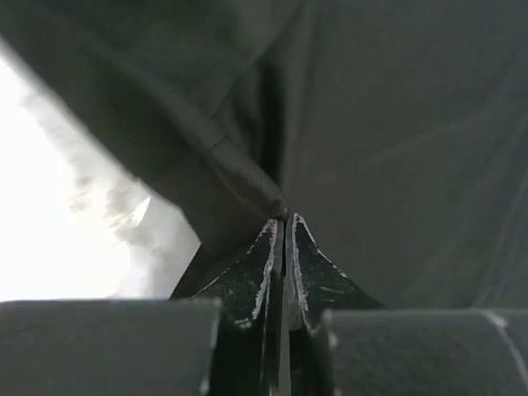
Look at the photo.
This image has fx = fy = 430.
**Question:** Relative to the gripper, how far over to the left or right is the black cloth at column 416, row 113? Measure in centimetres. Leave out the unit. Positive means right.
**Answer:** 8.2

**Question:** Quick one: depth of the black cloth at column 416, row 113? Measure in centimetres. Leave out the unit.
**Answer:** 26.6

